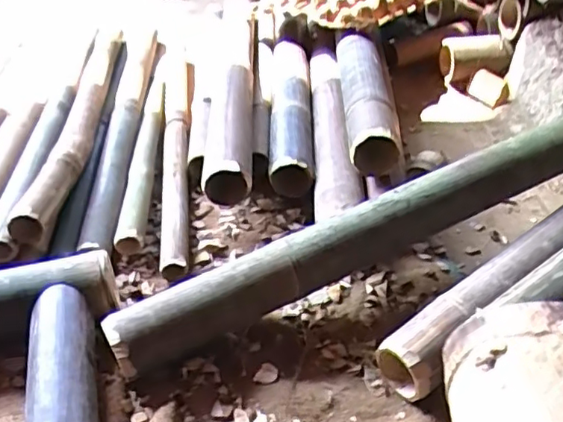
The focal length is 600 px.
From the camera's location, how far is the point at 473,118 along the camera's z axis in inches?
43.08

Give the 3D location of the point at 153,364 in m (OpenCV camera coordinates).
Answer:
(-0.134, 0.161, 0.625)

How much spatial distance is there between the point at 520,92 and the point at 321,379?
67.0 cm

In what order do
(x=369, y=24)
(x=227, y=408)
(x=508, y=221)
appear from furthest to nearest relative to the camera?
1. (x=369, y=24)
2. (x=508, y=221)
3. (x=227, y=408)

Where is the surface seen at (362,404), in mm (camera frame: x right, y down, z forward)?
(84, 200, 617)

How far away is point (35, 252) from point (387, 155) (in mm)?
455

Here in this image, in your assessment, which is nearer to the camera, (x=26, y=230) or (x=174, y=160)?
(x=26, y=230)

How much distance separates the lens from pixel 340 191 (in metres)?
0.766

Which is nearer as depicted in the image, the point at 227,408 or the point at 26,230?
the point at 227,408

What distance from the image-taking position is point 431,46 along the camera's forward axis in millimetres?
1174

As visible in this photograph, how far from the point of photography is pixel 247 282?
0.641m

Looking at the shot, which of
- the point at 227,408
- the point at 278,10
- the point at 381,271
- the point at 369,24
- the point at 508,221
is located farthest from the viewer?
the point at 278,10

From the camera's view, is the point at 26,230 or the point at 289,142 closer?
the point at 26,230

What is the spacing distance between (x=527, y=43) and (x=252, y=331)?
2.371 feet

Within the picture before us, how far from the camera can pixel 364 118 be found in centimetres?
80.8

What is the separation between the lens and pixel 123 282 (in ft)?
2.402

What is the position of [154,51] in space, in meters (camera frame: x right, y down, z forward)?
(-0.242, -0.303, 1.135)

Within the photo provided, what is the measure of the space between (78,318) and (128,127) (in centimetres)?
37.8

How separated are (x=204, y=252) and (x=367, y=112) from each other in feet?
0.947

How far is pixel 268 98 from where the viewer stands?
3.352 ft

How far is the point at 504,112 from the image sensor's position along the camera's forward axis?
3.418 feet

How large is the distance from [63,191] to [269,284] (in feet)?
0.962

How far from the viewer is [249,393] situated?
0.618 meters
